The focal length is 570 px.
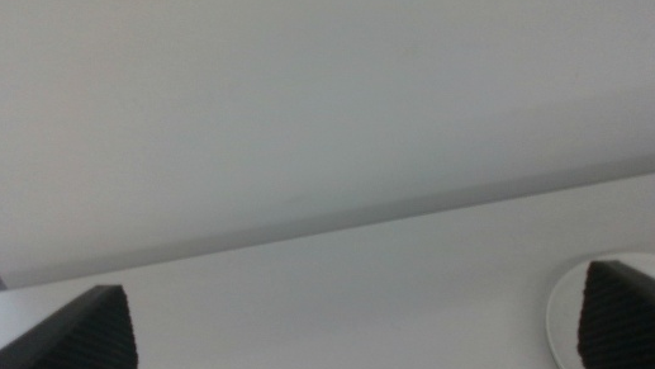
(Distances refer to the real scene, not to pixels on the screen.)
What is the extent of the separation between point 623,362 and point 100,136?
1.759 ft

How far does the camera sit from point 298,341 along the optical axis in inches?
20.34

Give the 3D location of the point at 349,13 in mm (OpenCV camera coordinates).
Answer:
(20, -157, 524)

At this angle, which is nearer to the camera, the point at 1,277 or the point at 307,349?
the point at 307,349

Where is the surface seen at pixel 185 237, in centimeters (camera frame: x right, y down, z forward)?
(-16.1, 6.0, 65.6)

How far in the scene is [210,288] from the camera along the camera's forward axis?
0.575 meters

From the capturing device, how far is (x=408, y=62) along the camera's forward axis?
1.866ft

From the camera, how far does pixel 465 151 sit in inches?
25.74

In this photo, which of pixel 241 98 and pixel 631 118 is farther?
pixel 631 118

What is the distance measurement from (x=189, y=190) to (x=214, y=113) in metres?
0.100

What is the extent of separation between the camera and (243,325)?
21.13 inches

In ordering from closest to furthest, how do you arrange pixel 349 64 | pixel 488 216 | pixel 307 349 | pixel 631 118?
1. pixel 307 349
2. pixel 349 64
3. pixel 488 216
4. pixel 631 118

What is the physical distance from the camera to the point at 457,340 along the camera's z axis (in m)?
0.502

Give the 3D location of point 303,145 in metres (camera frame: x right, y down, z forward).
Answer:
(-0.026, -0.042, 0.608)

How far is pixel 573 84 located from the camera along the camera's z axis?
0.621 metres

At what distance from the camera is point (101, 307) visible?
0.106 m

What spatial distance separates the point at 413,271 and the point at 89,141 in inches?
13.39

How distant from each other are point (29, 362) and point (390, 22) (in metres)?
0.496

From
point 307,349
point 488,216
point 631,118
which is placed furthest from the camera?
point 631,118

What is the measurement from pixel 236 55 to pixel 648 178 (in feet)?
1.525

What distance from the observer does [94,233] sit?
631 mm

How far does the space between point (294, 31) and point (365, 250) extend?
23.1 cm

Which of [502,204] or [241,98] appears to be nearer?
[241,98]
